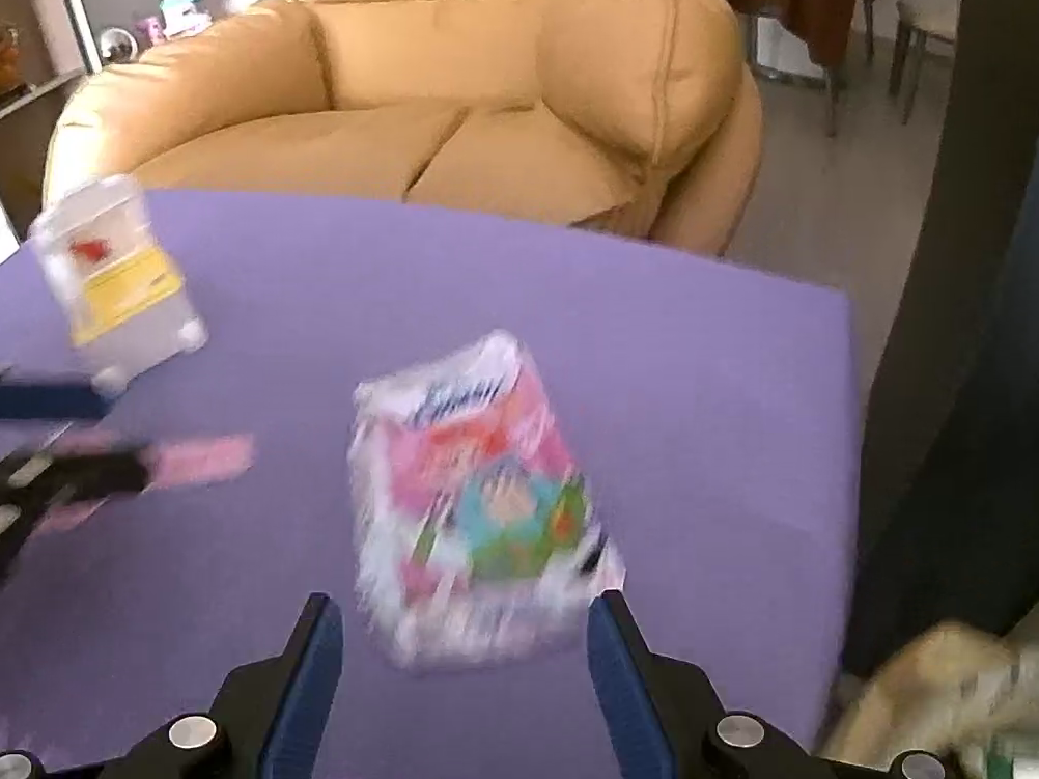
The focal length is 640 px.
narrower than 2 inches, the cartoon-printed tissue packet? Answer in JSON.
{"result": false}
